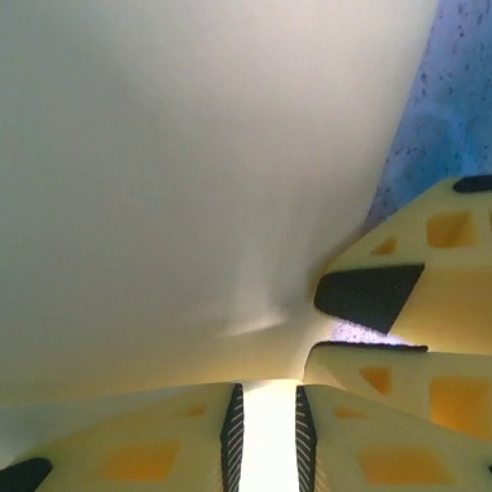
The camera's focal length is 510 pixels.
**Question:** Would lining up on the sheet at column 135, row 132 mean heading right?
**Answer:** no

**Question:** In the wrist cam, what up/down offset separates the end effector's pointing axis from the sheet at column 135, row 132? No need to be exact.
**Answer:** 5 centimetres up

